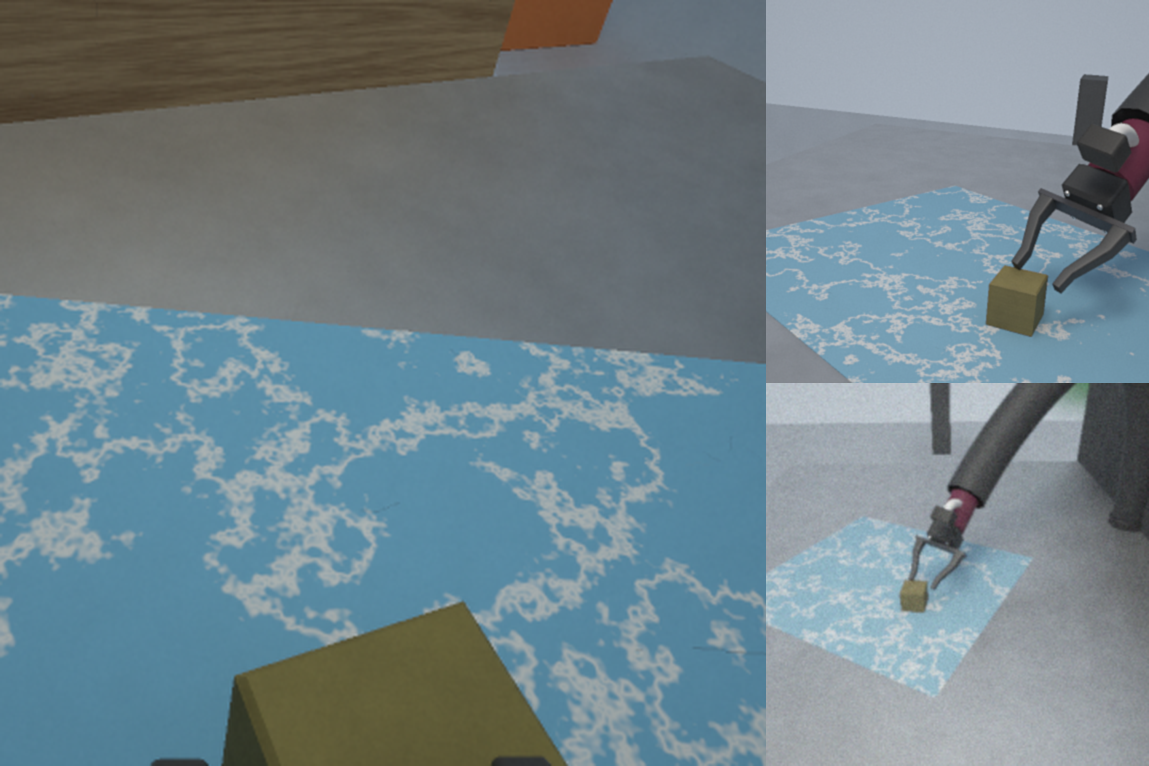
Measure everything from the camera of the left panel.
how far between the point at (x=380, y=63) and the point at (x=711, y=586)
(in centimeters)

The Euclidean distance from the point at (x=380, y=63) to the point at (x=711, y=586) measures 56.9 cm.

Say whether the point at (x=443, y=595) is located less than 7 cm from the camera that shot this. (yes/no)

no

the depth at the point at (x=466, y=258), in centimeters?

The estimated depth of the point at (x=466, y=258) from the camera is 29.8 cm.

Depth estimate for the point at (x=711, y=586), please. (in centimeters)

The range from the camera to the point at (x=711, y=586) is 19.6 cm.

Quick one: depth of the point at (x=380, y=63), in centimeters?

The z-distance from the camera to the point at (x=380, y=63) is 65.8 cm.

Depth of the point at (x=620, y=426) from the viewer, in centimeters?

Along the camera's viewing axis, the point at (x=620, y=426) is 23.7 cm out.

